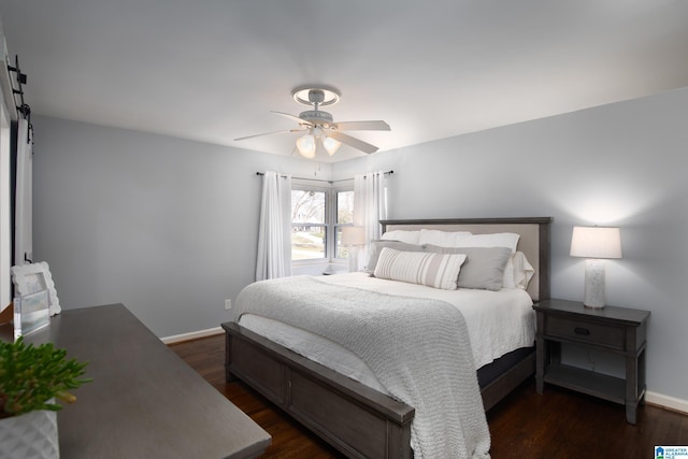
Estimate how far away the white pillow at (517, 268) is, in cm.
309.8
